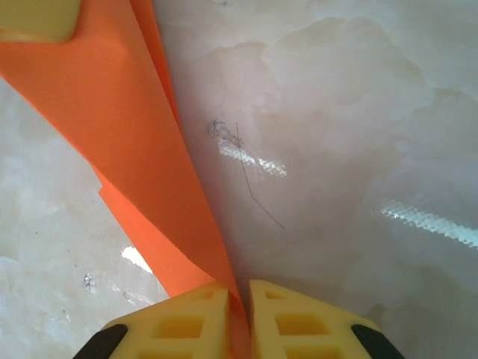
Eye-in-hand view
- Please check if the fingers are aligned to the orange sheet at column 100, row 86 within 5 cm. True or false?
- False
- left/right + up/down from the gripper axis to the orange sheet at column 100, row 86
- Left 3.7 cm; up 6.2 cm
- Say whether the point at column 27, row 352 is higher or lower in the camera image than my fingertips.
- Lower
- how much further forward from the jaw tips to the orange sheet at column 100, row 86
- Roughly 1.2 cm
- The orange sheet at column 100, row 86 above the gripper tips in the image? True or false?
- True
